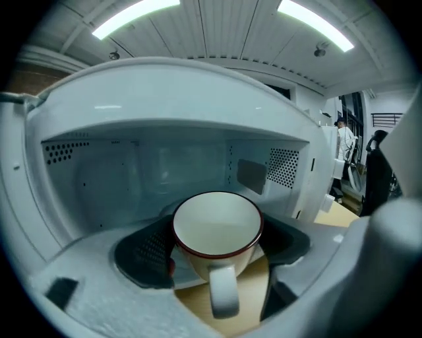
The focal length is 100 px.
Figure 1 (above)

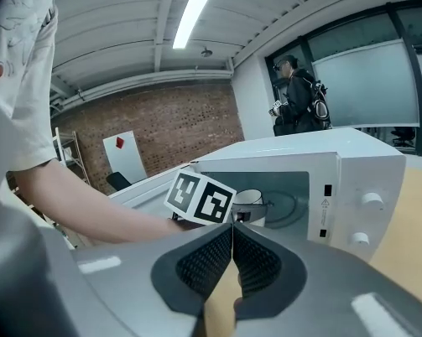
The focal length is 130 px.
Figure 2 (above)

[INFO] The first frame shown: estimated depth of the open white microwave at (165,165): 288 mm.
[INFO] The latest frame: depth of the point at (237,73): 2616 mm.
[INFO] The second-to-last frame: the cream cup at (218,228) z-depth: 87 mm.
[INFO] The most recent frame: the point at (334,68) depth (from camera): 1034 mm.
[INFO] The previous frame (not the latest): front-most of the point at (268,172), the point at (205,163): The point at (268,172).
